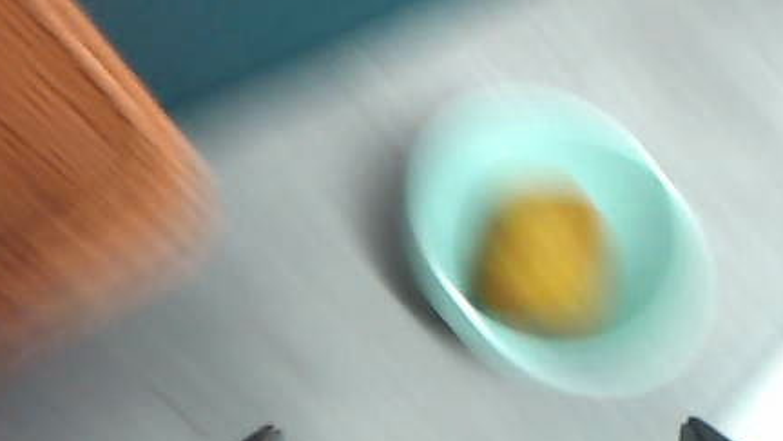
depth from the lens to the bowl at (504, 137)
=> Looks like 383 mm.
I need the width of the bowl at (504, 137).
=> I'd estimate 113 mm.
